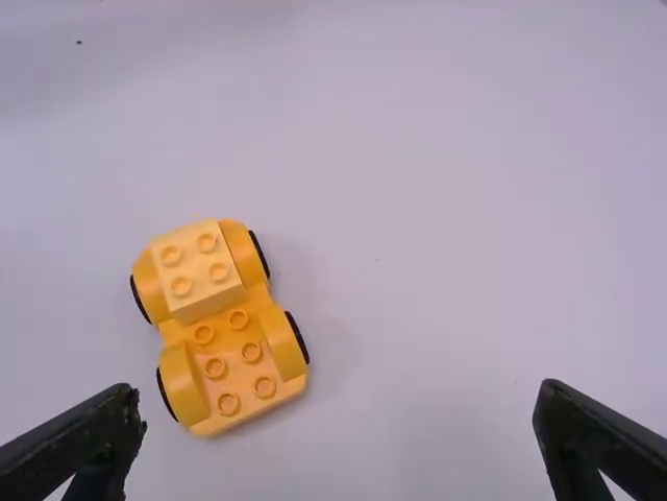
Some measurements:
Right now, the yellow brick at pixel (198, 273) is 4.0in from the gripper tips.
